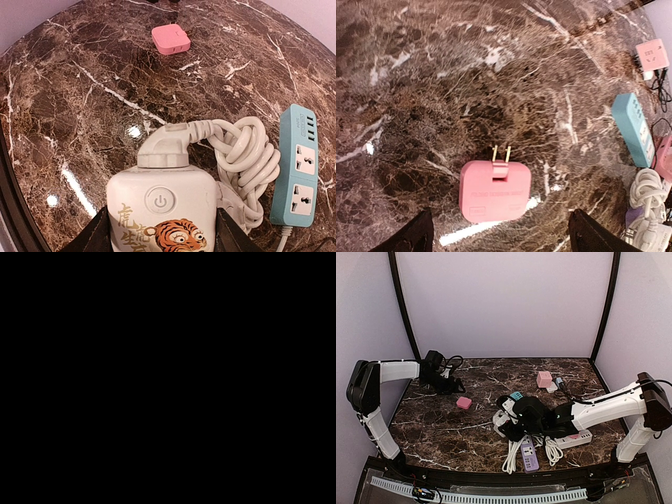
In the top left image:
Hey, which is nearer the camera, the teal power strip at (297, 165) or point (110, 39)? the teal power strip at (297, 165)
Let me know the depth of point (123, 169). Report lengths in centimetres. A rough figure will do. approximately 20 cm
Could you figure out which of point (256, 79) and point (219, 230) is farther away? point (256, 79)
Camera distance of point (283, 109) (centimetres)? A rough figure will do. approximately 23 cm
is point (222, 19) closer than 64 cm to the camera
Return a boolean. true
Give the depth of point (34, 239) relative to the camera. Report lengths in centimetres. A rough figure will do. approximately 16 cm
